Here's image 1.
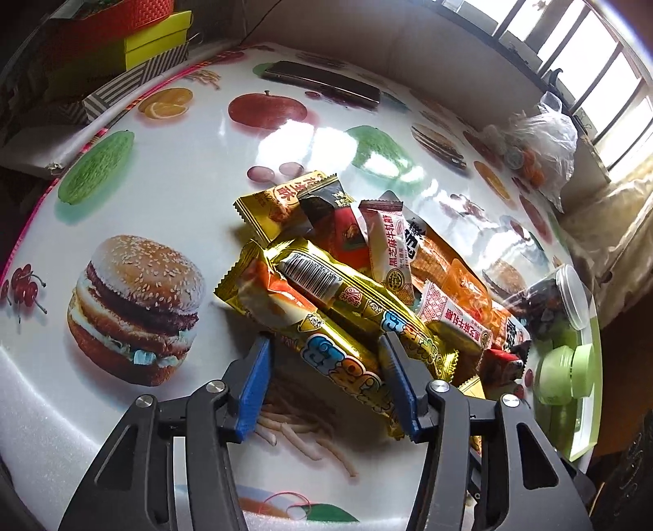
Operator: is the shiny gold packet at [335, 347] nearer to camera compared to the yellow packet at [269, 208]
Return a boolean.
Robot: true
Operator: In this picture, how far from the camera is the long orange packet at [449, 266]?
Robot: 174 mm
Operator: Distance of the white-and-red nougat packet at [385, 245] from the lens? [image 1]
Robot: 148 mm
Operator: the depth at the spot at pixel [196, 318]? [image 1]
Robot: 119 mm
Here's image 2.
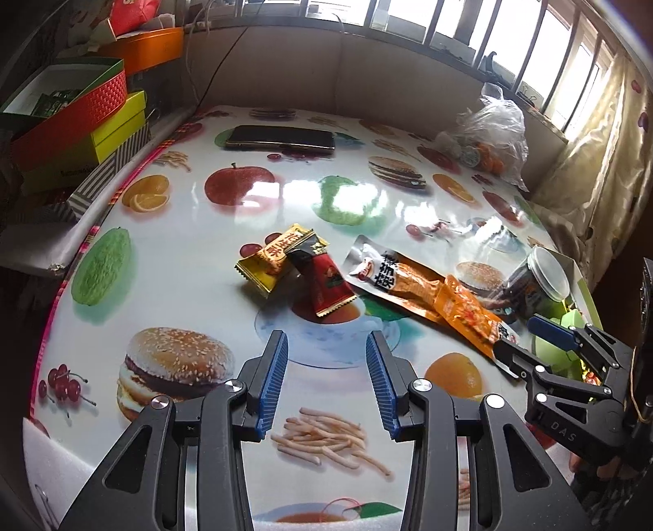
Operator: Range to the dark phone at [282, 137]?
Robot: 330 mm
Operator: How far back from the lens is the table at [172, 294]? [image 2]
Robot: 172 mm
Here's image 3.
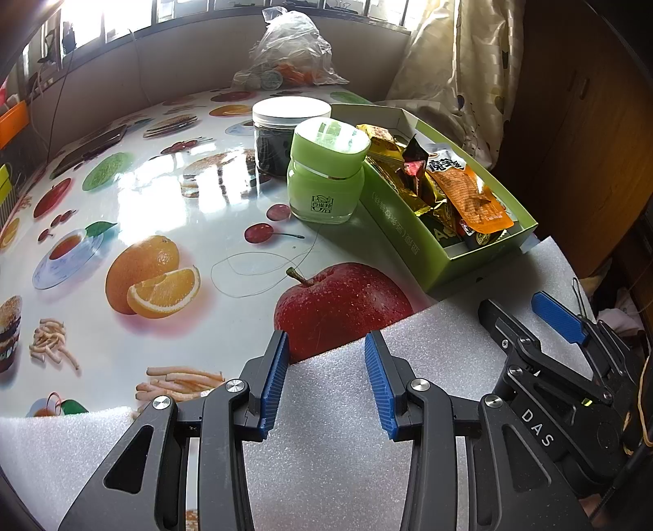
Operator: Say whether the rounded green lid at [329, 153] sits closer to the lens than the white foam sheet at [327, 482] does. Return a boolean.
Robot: false
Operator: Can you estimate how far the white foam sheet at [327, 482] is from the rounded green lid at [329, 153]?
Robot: 169 mm
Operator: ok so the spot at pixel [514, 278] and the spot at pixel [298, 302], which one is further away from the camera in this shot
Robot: the spot at pixel [514, 278]
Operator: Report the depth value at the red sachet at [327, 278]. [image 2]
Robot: 190 mm
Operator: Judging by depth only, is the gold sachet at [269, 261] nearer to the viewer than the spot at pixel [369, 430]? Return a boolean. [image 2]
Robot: false
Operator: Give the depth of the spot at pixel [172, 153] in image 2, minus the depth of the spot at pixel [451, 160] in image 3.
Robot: 73 mm
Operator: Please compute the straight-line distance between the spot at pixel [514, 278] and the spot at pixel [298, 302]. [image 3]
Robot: 177 mm
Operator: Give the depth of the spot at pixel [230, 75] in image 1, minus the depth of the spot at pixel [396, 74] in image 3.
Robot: -351 mm
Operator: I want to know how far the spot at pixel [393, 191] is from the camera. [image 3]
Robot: 156 mm
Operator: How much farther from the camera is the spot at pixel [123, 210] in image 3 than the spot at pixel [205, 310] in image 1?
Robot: 50 mm
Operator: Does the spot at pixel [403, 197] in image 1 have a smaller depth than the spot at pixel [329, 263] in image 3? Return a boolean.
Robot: false
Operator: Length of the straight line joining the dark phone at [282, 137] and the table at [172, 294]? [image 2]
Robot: 276 mm
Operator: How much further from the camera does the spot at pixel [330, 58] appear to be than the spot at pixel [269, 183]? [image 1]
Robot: 183 mm
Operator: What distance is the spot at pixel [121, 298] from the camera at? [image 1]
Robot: 108 mm
